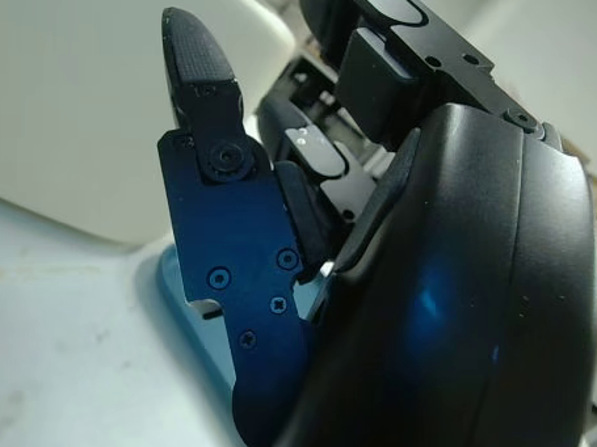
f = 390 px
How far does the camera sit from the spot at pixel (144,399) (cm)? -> The depth is 20.9 cm.
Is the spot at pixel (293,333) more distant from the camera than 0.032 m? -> yes
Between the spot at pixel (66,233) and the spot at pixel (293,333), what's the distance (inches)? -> They're about 8.9 in apart.
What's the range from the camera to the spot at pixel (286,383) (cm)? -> Around 7.3 cm.
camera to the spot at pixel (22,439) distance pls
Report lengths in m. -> The spot at pixel (22,439) sits about 0.167 m away.
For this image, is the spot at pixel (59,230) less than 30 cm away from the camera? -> yes
